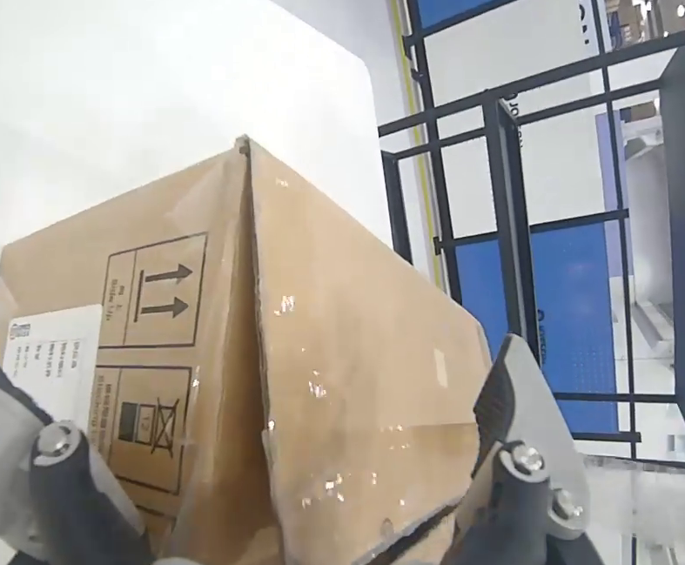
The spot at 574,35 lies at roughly 252.3 centimeters from the camera.
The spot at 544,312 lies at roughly 285.6 centimeters from the camera.
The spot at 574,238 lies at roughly 273.1 centimeters from the camera.
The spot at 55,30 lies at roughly 22.4 centimeters from the camera.
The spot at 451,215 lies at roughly 301.5 centimeters from the camera.
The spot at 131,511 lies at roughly 7.0 centimeters from the camera.
